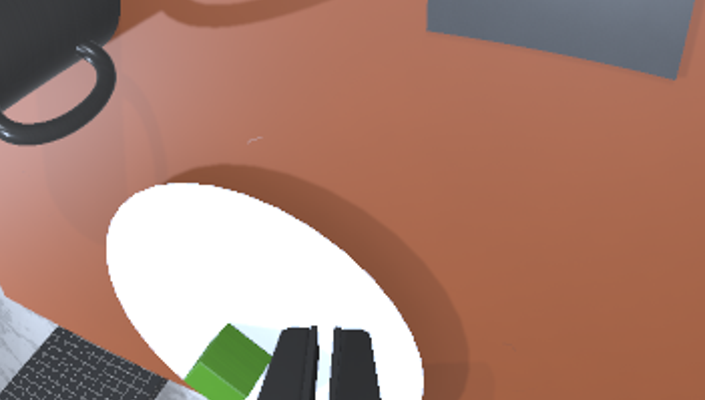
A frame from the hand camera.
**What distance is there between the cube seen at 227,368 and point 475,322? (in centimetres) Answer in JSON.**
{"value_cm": 17.0}

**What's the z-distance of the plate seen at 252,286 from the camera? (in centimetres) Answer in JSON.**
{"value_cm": 38.0}

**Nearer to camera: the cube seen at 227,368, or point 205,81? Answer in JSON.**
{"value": "point 205,81"}

